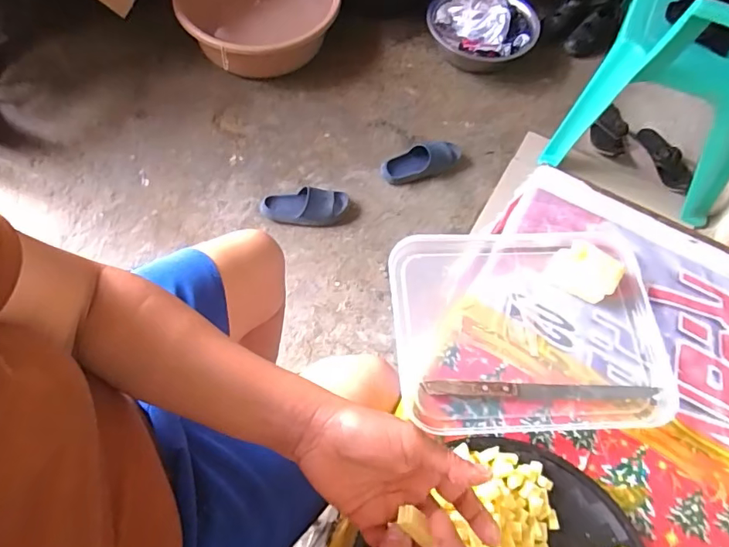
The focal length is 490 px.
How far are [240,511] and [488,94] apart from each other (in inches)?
68.98

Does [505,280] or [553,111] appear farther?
[553,111]

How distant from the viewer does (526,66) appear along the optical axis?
1937mm

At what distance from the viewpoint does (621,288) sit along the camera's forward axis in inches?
24.92

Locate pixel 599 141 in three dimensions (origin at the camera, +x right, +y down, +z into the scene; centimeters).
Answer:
(81.4, -46.1, 176.5)

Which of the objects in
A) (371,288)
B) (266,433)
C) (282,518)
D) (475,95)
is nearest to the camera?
(266,433)

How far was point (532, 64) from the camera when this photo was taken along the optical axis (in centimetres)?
193.0

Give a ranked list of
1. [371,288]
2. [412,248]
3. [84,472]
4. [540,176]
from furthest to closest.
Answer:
[371,288], [540,176], [412,248], [84,472]

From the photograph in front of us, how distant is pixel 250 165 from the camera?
5.262 ft

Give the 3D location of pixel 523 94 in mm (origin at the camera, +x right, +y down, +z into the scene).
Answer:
(590, -671, 1876)

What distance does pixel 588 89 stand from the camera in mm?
1466

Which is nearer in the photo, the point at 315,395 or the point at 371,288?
the point at 315,395

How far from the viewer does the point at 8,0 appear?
1.63 meters

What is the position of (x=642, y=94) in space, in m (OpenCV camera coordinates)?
(1.025, -0.665, 1.885)

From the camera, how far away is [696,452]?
560mm

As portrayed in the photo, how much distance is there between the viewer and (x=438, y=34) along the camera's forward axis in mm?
1811

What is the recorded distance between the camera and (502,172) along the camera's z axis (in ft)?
5.48

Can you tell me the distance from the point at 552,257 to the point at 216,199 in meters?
1.14

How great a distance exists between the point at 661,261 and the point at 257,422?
56.4 cm

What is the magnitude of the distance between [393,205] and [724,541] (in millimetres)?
1196

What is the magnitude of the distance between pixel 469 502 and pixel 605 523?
239mm

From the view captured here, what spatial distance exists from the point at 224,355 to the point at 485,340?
0.34 m
